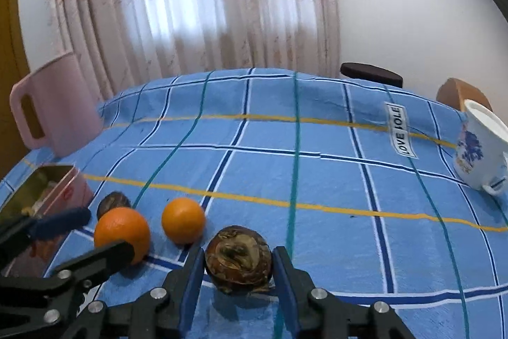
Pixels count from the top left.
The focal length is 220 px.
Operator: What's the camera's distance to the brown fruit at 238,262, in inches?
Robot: about 4.2 inches
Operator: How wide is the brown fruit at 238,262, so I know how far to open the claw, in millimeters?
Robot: about 36 millimeters
